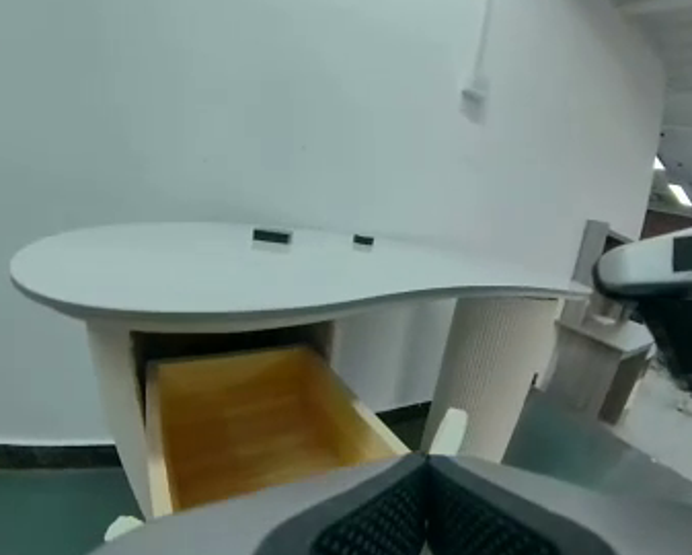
Can you measure the drawer located at [251, 424] to the spot at [142, 257]?
=> 27.3 centimeters.
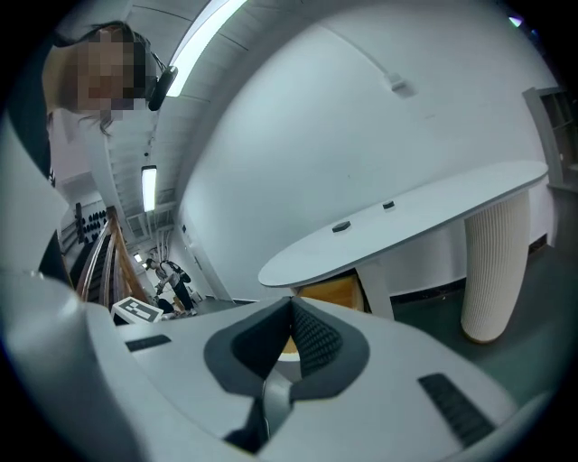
Can you measure the drawer located at [330, 293] to the spot at [299, 152]?
=> 89.4 centimeters.
